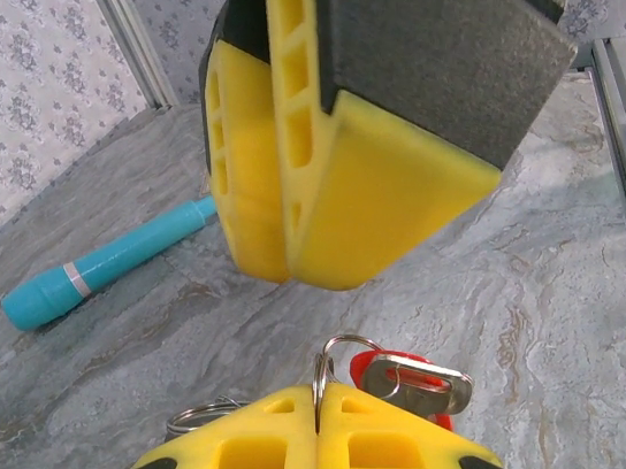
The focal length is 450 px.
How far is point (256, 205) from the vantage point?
0.383 ft

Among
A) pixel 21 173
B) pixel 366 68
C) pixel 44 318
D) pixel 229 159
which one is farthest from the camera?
pixel 21 173

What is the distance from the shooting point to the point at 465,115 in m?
0.075

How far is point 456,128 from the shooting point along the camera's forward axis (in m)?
0.074

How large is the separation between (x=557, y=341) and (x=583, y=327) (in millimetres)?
22

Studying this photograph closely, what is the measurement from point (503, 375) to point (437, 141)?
259mm

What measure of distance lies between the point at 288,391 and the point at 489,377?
9.52 inches

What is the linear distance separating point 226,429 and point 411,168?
0.051 m

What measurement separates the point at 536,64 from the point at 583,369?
0.851ft

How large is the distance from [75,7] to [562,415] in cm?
84.4

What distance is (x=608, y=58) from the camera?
561 mm

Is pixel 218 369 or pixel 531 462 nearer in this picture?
pixel 531 462

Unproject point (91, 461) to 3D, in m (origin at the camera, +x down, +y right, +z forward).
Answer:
(0.159, -0.155, 0.309)

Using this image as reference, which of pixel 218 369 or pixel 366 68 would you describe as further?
pixel 218 369

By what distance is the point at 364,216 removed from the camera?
79 mm

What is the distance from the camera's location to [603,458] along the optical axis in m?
0.239

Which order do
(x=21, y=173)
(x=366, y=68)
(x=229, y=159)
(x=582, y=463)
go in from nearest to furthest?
(x=366, y=68) → (x=229, y=159) → (x=582, y=463) → (x=21, y=173)

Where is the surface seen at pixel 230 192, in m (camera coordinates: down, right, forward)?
(-0.011, -0.021, 0.116)

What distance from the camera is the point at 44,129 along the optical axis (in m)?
0.674

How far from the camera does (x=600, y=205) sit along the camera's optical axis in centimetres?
37.7

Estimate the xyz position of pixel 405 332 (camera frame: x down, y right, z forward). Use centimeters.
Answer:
(7.2, 6.7, 32.8)

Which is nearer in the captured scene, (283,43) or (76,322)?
(283,43)

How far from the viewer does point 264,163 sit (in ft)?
0.389
